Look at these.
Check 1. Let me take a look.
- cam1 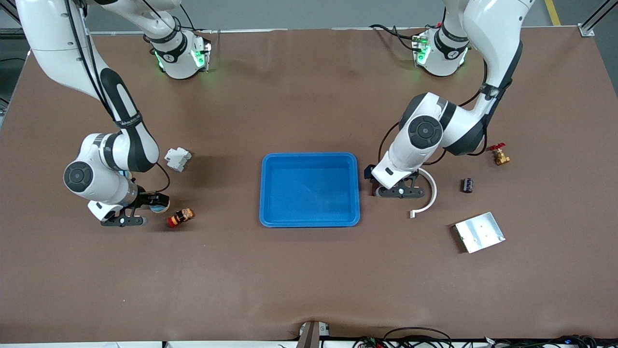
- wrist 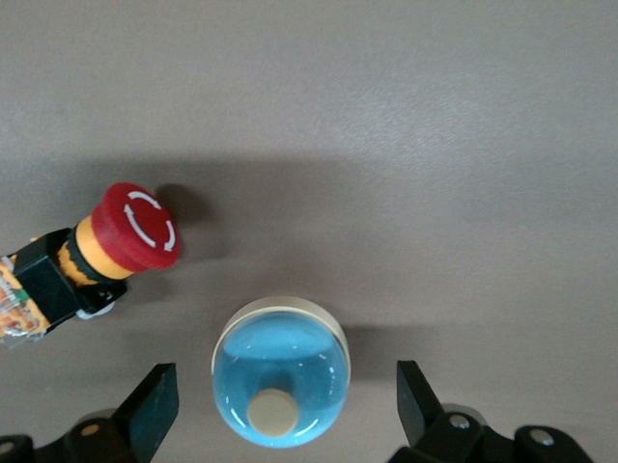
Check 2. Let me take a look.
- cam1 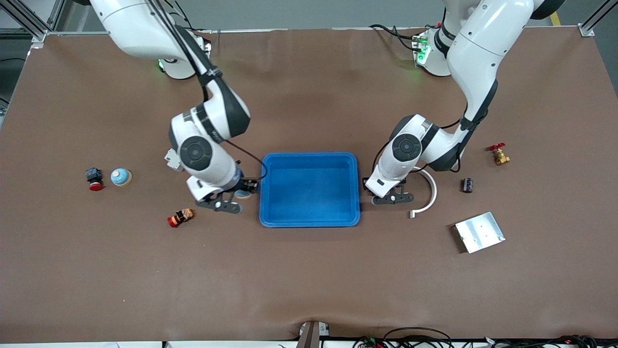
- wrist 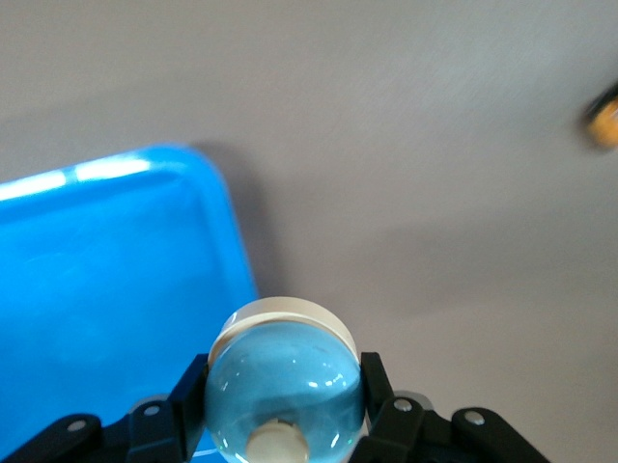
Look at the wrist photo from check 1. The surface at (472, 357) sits 7.1 inches from the camera.
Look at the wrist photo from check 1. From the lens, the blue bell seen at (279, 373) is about 5.7 inches away.
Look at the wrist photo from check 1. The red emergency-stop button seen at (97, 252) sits 5.4 inches from the camera.
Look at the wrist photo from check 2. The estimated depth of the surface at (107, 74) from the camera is 9.5 inches.
